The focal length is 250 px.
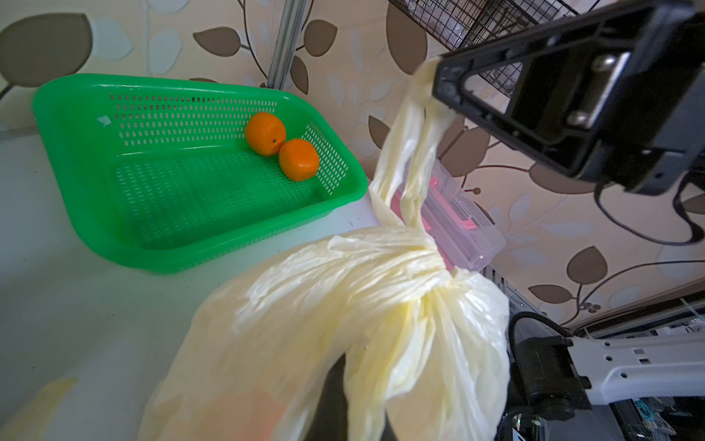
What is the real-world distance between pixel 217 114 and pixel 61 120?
0.188 m

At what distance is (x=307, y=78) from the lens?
0.665 meters

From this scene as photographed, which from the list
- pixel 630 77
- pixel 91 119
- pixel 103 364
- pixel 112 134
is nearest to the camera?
pixel 630 77

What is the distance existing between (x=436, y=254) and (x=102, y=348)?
0.328 meters

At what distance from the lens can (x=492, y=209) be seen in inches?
23.38

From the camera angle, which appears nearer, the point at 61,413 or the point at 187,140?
the point at 61,413

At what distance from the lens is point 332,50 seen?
1.974ft

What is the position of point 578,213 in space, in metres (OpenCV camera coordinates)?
(0.480, -0.011, 0.518)

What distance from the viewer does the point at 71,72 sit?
13.47 inches

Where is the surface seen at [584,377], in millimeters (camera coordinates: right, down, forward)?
(297, 189, 312)

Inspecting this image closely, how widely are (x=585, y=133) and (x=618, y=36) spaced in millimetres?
39

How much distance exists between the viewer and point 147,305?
0.276m

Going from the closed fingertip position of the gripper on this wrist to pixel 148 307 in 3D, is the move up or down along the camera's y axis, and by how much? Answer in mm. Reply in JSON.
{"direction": "down", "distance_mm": 42}

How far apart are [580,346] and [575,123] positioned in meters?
0.347

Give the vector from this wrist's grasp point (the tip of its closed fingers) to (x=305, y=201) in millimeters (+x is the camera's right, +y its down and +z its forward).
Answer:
(-90, -82, 385)

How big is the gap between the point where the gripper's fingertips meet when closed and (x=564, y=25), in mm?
172

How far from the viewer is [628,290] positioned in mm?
540

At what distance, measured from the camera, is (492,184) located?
571 millimetres

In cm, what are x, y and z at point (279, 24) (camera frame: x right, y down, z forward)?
(-17.4, -43.9, 58.8)

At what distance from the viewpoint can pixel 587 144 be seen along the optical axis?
12.6 centimetres

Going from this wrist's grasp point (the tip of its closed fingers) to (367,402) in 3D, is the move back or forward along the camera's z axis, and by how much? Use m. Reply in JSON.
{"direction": "back", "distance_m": 0.029}

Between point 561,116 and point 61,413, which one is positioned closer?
point 561,116

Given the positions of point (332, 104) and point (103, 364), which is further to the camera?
point (332, 104)

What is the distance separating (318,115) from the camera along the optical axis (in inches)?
19.64

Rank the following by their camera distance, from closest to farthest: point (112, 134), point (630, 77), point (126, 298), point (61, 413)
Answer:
1. point (630, 77)
2. point (61, 413)
3. point (126, 298)
4. point (112, 134)

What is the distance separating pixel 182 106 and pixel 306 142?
0.202 m

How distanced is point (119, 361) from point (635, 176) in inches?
16.41
